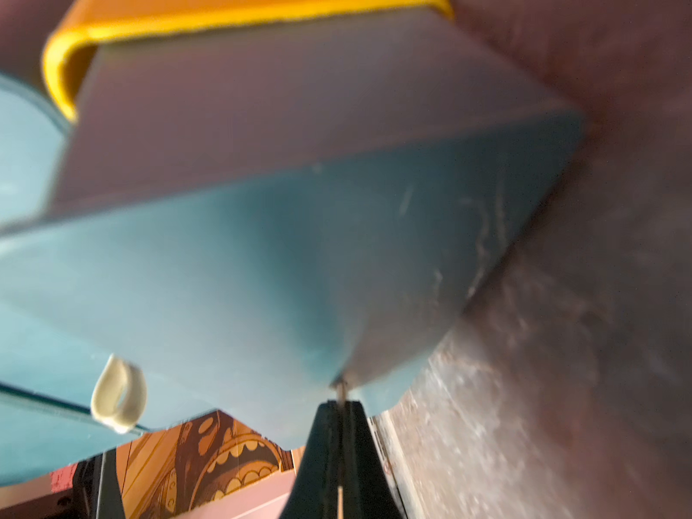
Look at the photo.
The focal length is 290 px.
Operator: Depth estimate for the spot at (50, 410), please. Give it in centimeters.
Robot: 11 cm
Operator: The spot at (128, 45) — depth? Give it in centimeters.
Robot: 5 cm
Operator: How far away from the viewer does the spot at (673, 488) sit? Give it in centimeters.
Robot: 5 cm
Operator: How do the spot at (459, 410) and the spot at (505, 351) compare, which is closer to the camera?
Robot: The spot at (505, 351)
